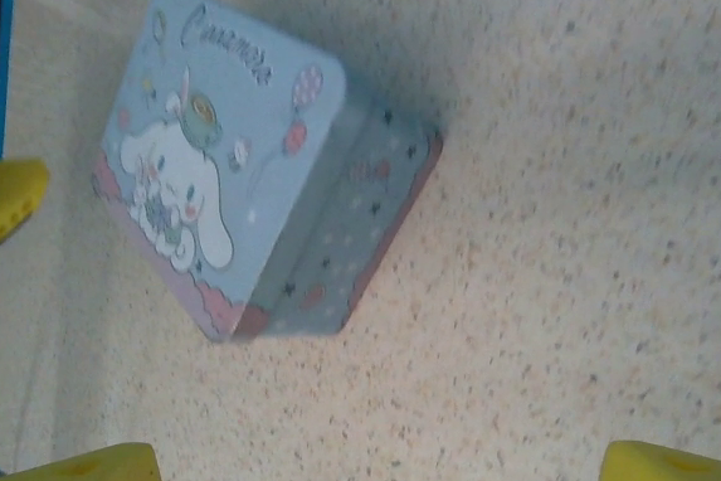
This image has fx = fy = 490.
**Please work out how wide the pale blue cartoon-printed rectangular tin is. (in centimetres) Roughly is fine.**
Approx. 13 cm.

